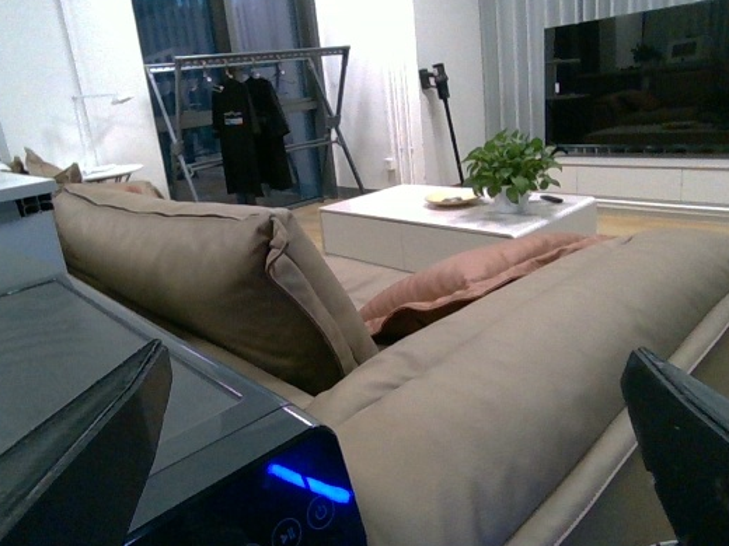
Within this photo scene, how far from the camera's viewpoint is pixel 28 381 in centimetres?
38.5

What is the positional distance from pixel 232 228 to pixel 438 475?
0.367 m

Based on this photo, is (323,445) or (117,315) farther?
(117,315)

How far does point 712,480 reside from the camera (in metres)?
0.081

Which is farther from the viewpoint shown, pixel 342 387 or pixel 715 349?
pixel 715 349

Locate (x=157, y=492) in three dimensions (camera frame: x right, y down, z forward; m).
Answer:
(-0.095, 0.100, 0.253)

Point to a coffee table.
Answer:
(436, 214)

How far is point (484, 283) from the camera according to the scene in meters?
0.923

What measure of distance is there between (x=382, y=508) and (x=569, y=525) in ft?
0.671

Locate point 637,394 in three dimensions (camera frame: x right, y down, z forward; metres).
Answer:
(0.047, 0.021, 0.098)

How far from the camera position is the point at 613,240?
0.950 metres

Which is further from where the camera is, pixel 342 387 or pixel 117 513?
pixel 342 387

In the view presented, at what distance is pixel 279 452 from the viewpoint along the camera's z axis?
276 millimetres

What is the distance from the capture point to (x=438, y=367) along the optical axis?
576 millimetres

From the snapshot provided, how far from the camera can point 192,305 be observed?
693mm

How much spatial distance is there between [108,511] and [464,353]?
21.26 inches

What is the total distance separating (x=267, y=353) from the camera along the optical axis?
0.684 meters

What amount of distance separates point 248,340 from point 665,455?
622mm
